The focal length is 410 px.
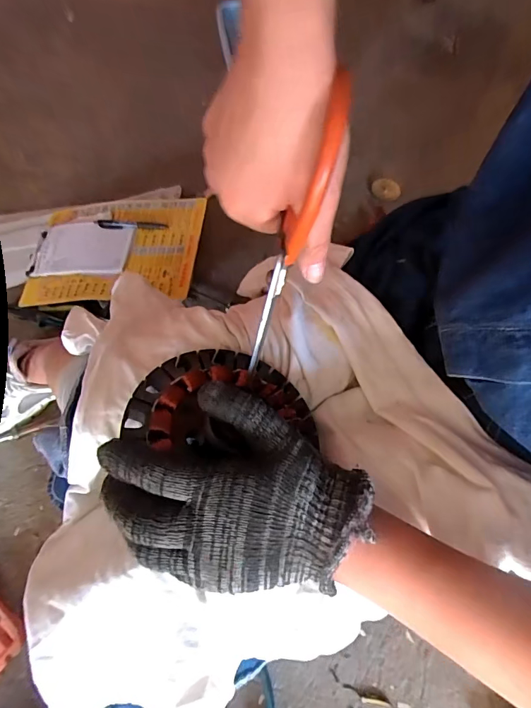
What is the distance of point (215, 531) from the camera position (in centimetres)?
22.5

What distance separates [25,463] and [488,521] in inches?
26.18

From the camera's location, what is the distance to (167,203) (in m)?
0.72

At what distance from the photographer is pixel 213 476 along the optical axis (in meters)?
0.23

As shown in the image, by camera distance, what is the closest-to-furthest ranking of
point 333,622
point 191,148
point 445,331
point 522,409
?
point 522,409 → point 445,331 → point 333,622 → point 191,148

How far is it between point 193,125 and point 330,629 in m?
0.97

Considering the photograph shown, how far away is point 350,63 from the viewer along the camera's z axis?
38.57 inches

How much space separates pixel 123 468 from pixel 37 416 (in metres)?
0.54

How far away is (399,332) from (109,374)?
238 millimetres

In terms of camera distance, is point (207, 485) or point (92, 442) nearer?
point (207, 485)

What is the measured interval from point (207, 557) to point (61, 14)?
4.516ft

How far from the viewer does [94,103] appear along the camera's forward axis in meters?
0.91

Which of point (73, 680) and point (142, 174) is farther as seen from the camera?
point (142, 174)

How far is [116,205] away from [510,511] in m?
0.73

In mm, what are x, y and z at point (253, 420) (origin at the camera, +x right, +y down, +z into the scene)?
(-8, 40, 251)

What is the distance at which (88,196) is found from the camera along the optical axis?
902 millimetres

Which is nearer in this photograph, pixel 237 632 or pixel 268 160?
pixel 268 160

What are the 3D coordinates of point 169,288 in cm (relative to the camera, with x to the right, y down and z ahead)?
(-15.1, -10.2, 64.5)

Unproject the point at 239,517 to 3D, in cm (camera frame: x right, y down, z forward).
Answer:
(-1.4, 8.9, 22.5)

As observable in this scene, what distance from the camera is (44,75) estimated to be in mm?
904

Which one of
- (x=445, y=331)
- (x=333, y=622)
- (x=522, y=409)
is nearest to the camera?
(x=522, y=409)

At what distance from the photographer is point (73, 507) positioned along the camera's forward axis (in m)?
0.31

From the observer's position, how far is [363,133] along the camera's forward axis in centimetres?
111.4
